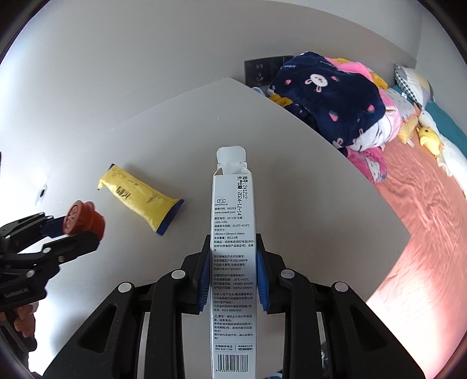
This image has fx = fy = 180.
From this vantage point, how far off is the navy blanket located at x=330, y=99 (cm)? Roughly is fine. 30cm.
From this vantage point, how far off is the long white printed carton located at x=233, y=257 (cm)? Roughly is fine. 10cm.
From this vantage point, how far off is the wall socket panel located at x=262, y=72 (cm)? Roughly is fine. 40cm.
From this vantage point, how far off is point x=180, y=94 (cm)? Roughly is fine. 35cm.
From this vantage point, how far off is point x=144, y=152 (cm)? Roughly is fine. 26cm.
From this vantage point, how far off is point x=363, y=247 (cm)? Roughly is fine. 15cm.
